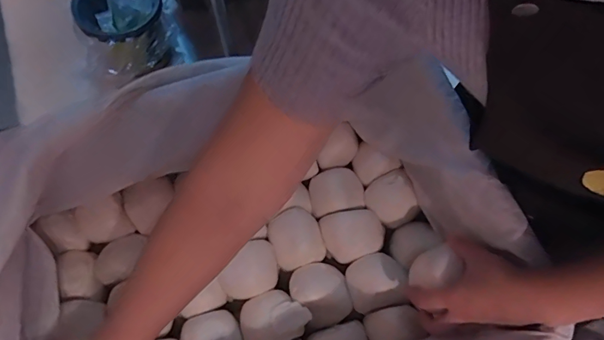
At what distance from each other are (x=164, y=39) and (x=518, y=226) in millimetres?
1349

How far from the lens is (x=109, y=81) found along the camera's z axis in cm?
141.1

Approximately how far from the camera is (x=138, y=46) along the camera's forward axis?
1.44 metres

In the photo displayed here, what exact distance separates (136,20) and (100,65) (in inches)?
8.35

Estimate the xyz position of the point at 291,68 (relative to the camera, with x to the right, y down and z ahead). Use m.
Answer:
(-0.007, -0.070, 0.302)

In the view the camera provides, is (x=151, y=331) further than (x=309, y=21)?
Yes

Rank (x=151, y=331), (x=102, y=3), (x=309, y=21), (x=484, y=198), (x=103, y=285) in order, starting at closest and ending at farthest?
(x=309, y=21), (x=151, y=331), (x=484, y=198), (x=103, y=285), (x=102, y=3)

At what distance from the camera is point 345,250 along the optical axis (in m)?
0.61

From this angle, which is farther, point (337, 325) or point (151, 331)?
point (337, 325)

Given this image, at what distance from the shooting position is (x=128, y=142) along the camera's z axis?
52.8cm

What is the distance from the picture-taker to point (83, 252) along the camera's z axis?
25.13 inches

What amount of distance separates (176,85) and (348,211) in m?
0.29

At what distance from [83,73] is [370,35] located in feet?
4.53

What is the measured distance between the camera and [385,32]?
10.24 inches

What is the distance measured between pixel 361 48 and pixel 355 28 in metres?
0.01

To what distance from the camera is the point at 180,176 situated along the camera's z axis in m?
0.67

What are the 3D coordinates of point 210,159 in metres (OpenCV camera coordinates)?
(-0.071, -0.008, 0.340)

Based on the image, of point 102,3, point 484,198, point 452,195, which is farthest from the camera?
point 102,3

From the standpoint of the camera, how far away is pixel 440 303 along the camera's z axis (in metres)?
0.51

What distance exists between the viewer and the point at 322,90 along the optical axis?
0.30 meters

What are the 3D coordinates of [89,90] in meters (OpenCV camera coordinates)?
(-0.687, -0.257, 1.415)

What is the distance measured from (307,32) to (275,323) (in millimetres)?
418

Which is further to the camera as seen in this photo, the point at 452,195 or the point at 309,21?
the point at 452,195
